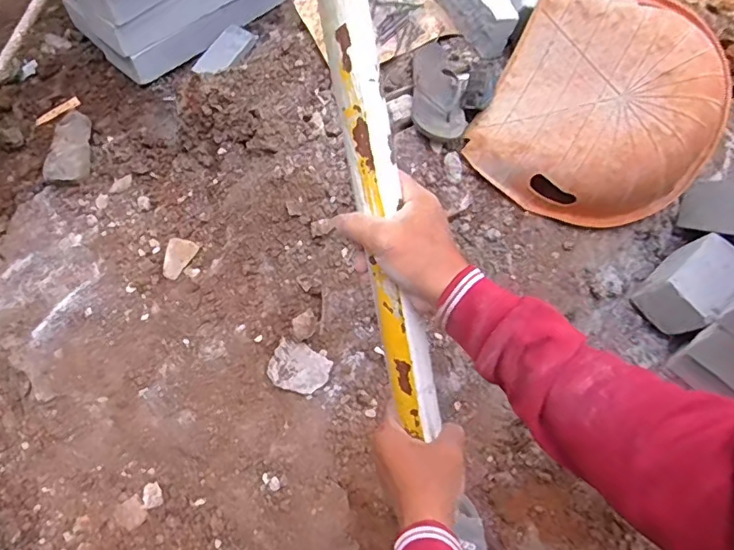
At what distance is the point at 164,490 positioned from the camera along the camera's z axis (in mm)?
1083

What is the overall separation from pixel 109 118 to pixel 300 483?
112.3 cm

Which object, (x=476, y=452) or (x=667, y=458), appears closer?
(x=667, y=458)

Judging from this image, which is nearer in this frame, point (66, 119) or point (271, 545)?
point (271, 545)

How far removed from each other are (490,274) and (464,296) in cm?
64.5

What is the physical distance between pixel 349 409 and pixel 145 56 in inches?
43.91

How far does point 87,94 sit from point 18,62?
0.265 metres

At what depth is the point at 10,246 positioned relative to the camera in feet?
3.861

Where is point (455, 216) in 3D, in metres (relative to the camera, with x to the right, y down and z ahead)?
(0.165, -0.115, 1.039)

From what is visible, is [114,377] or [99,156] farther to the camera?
[99,156]

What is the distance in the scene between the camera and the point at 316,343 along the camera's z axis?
107.7 centimetres

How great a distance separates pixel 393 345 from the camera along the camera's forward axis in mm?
489

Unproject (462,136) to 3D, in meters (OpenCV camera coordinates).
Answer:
(0.180, -0.272, 1.037)

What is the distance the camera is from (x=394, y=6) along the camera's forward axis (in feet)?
3.736

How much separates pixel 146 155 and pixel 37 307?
459 mm

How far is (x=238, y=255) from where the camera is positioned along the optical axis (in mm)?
1110

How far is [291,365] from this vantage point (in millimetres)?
1058

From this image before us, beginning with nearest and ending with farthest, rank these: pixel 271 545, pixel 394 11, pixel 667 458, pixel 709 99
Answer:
1. pixel 667 458
2. pixel 709 99
3. pixel 271 545
4. pixel 394 11

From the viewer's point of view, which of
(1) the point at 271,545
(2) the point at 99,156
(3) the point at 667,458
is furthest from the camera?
(2) the point at 99,156

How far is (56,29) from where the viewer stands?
5.082 feet

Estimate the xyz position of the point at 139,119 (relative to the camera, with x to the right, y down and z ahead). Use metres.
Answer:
(-0.661, -0.451, 1.403)

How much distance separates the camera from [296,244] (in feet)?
3.530

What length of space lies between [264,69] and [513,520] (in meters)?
1.047
